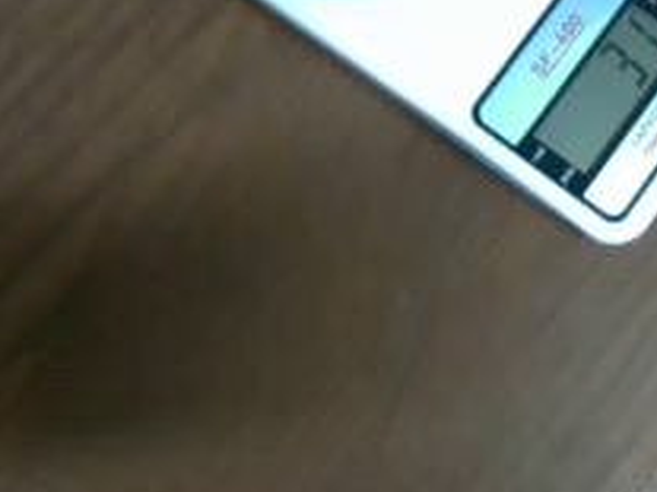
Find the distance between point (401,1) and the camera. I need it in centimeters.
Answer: 31.5
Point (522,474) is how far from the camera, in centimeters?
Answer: 30.6
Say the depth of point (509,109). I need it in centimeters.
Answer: 30.5
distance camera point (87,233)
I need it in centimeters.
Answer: 34.7
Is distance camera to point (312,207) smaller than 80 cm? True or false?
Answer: True
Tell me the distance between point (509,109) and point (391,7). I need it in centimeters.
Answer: 4.7
